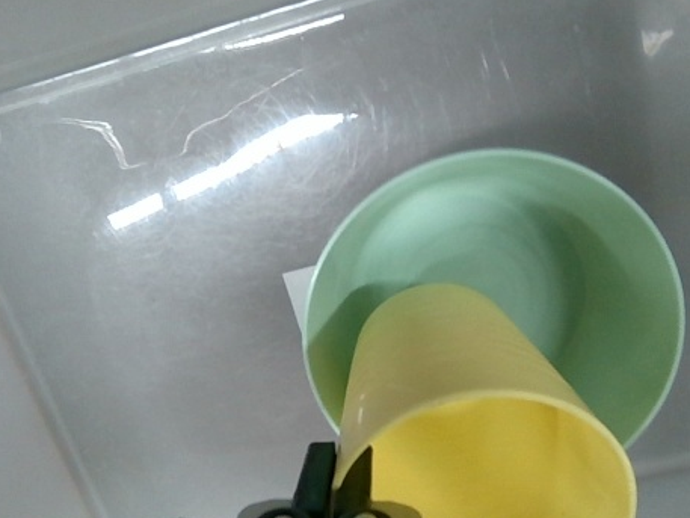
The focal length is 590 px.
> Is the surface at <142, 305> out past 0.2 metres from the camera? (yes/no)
yes
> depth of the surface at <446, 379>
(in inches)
5.5 inches
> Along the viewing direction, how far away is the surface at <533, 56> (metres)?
0.204 metres
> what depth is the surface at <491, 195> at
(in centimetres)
21.7 centimetres
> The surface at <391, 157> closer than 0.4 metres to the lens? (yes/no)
yes
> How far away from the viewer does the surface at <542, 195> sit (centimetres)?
20.9 centimetres
